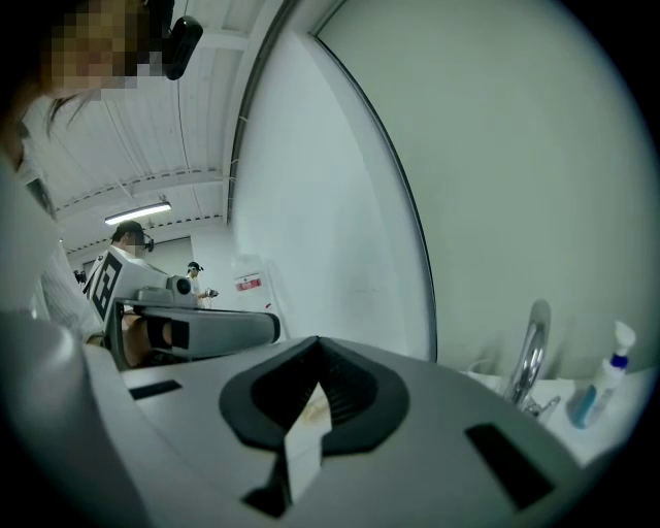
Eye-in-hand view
Which is farther from the spot the photo was taken from, point column 404, row 139 or point column 329, row 303?
Answer: point column 329, row 303
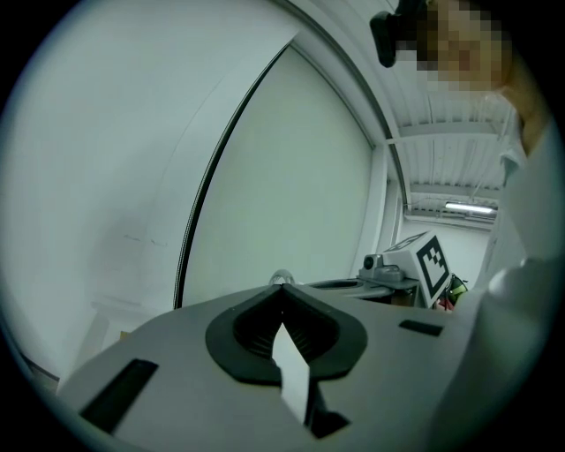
Which is farther from the spot the photo was taken from, point column 198, row 157 or point column 222, row 252?
Answer: point column 222, row 252
